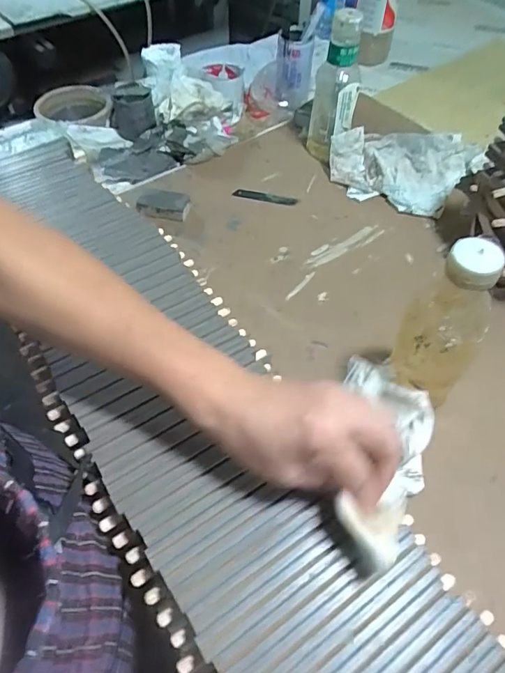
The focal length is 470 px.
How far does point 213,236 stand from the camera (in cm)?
67.8

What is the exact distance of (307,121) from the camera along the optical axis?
80.6cm

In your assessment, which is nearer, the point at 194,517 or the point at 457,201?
the point at 194,517

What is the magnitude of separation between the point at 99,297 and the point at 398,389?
27.3 cm

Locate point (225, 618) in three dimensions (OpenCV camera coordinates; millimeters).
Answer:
(-17, 176, 296)

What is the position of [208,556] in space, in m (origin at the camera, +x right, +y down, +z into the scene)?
(-0.030, 0.148, 0.319)

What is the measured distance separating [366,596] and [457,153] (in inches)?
26.15

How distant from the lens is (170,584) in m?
0.31

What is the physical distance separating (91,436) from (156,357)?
0.10 metres

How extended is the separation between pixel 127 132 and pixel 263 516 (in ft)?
2.42

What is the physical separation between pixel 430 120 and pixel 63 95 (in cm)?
72.1

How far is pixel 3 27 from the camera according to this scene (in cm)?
106.3

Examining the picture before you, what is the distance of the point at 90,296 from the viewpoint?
0.32 meters

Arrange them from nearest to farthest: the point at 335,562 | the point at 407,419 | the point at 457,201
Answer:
the point at 335,562 → the point at 407,419 → the point at 457,201

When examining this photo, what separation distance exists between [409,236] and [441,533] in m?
0.39

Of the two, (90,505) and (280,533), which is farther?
(90,505)

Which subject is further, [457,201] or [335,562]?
[457,201]

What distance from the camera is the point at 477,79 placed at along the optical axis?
0.95 metres

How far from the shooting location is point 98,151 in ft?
2.65

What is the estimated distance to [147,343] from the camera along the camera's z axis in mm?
316

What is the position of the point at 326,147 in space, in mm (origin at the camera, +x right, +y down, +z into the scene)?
(118, -305, 764)

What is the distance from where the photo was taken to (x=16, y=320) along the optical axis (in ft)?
1.05

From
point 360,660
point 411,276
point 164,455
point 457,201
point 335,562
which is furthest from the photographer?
point 457,201
